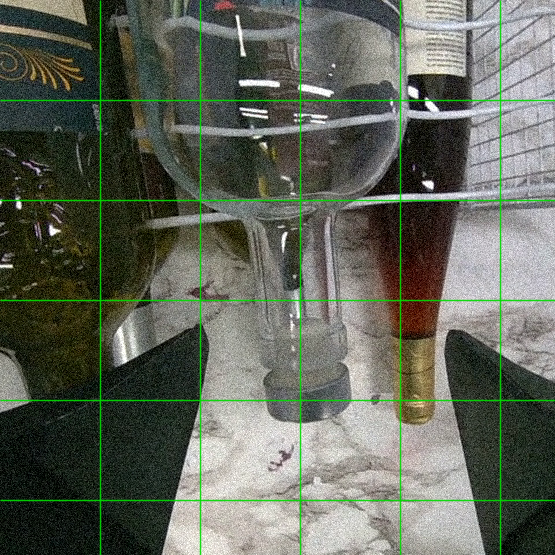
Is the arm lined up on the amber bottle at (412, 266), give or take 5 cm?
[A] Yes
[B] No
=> B
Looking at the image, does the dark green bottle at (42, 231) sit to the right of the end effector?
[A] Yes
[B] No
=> B
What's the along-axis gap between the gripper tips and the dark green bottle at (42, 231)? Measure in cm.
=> 1.7 cm
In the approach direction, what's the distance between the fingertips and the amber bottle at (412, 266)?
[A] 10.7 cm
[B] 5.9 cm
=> A
